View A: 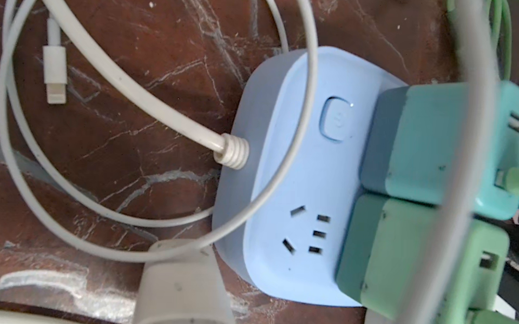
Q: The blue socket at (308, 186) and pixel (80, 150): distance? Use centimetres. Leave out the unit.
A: 9.1
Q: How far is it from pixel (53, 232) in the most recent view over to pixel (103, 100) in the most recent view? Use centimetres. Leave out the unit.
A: 5.2
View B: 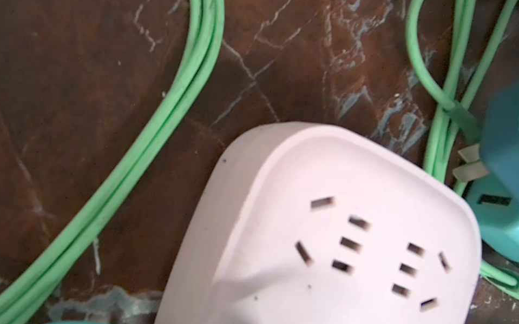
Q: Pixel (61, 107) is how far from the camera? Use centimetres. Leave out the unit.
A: 9.4
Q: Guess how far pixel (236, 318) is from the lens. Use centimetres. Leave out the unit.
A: 9.3
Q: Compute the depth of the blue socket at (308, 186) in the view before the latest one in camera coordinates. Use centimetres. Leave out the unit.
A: 15.2
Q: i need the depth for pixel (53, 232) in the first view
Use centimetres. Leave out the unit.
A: 12.8
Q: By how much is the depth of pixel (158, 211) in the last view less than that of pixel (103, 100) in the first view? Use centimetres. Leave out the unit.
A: 2.3
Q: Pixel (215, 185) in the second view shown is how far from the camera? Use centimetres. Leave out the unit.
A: 10.7
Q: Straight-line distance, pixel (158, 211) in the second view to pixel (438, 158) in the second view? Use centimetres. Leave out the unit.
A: 11.8
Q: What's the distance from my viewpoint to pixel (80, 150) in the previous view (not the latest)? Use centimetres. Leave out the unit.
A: 13.1
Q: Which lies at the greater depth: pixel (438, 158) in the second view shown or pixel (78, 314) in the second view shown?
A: pixel (438, 158) in the second view shown
